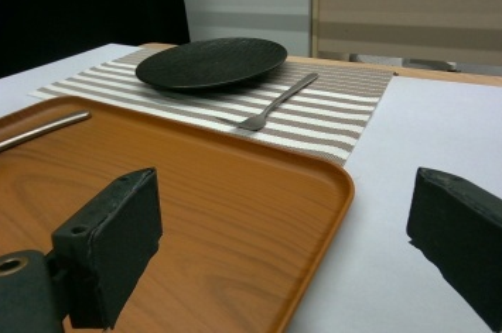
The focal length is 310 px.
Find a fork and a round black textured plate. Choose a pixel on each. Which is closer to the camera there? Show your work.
Fork: at (253, 123), depth ≈ 30.6 cm
Round black textured plate: at (205, 64), depth ≈ 45.4 cm
Compare the depths: 30.6 < 45.4
Answer: fork
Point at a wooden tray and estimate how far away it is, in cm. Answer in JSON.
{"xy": [256, 198], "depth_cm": 21.6}
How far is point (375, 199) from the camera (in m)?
0.208
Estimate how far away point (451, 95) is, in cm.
32.8
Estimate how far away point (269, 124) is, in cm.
30.5
